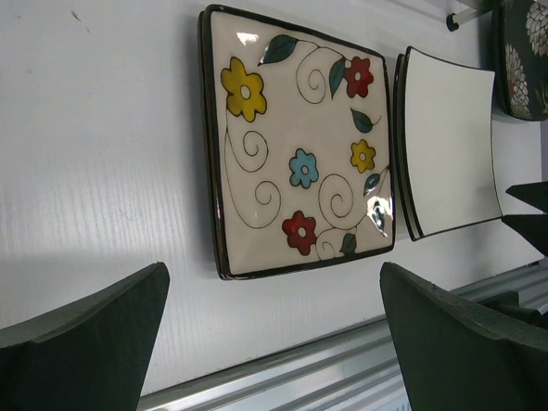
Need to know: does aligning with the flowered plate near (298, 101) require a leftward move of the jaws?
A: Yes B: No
B
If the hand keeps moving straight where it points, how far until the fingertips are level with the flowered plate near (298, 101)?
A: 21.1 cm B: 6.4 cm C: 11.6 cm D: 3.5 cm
A
